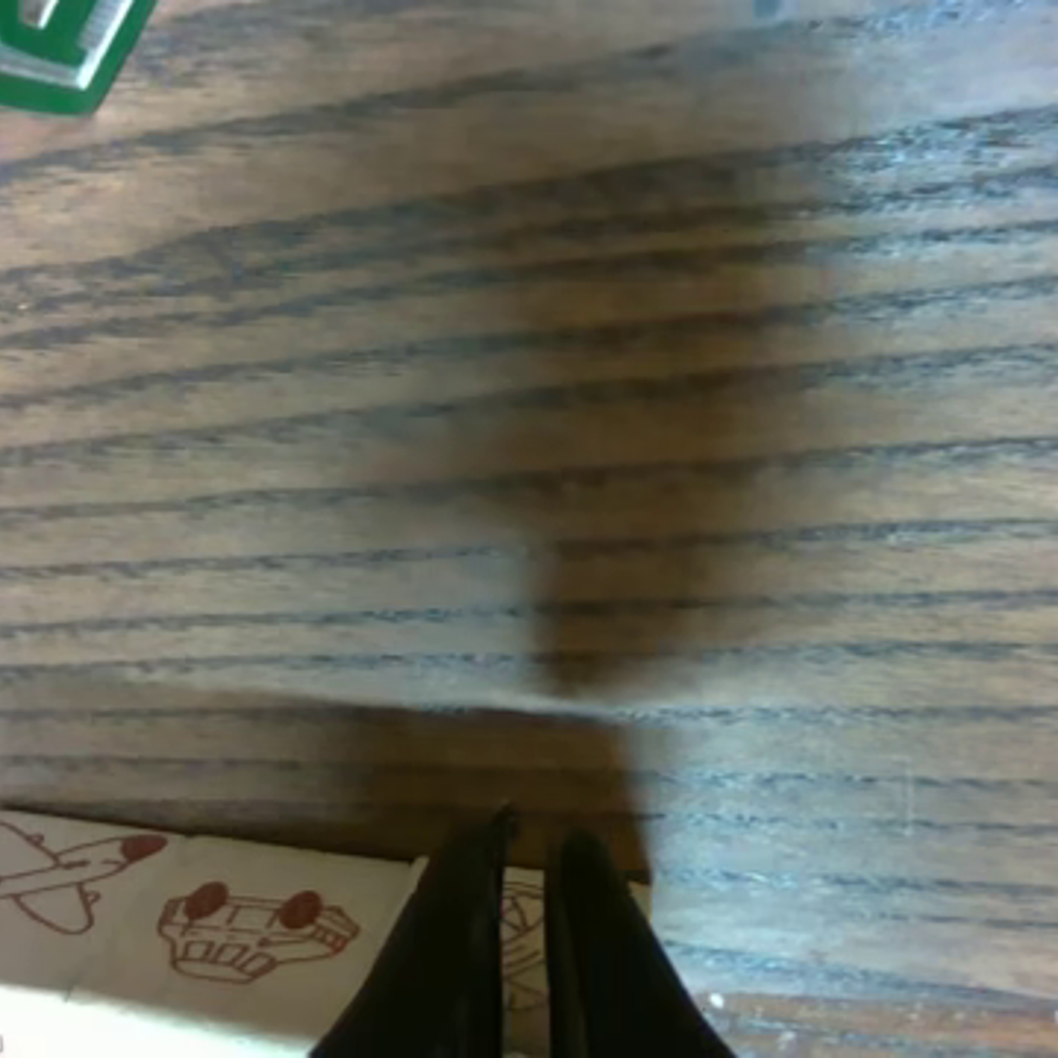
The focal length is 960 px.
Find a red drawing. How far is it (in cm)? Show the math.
Pixel: (236, 936)
Edges: (159, 926), (349, 945)
Apparent size = √((349 − 159)² + (945 − 926)²) = 191 px
Real size ≈ 2.2 cm
Distance from the camera = focal length × real size / apparent size = 960 × 2.2 / 191 = 11.1 cm
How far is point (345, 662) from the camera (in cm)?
11.7
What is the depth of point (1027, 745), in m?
0.107
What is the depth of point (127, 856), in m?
0.122
